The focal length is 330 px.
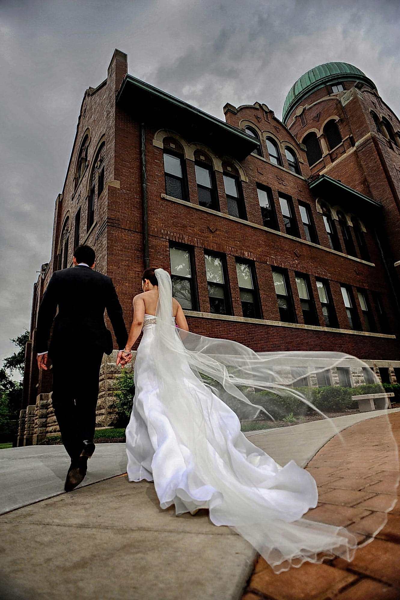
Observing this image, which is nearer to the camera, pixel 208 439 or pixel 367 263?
pixel 208 439

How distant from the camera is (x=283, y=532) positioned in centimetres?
144

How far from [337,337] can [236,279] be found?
532 centimetres

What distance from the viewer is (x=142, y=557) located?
4.30ft

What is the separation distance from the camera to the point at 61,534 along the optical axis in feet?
5.32

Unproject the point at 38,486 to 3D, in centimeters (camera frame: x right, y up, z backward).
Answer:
(-137, -158, -278)

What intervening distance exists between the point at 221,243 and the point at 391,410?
8339 millimetres

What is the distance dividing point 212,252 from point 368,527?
10714 mm

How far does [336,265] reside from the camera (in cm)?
1546

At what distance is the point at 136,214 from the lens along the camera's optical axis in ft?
34.6

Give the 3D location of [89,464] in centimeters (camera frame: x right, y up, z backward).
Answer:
(-126, -188, -375)

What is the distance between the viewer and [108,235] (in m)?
9.75

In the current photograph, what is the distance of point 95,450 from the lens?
503cm

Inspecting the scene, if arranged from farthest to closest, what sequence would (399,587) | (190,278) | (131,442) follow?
(190,278) > (131,442) > (399,587)

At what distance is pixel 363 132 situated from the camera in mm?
19625

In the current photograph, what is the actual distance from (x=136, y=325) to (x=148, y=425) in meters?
1.05

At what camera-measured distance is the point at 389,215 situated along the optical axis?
59.5 feet

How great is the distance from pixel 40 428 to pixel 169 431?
10991 mm

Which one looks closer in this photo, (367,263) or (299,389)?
(299,389)

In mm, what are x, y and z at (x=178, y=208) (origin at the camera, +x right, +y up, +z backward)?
(-770, 3202, -11516)

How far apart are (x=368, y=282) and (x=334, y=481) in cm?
1621

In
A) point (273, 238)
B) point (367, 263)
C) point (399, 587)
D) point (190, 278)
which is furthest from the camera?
point (367, 263)

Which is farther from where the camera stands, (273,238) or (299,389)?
(273,238)
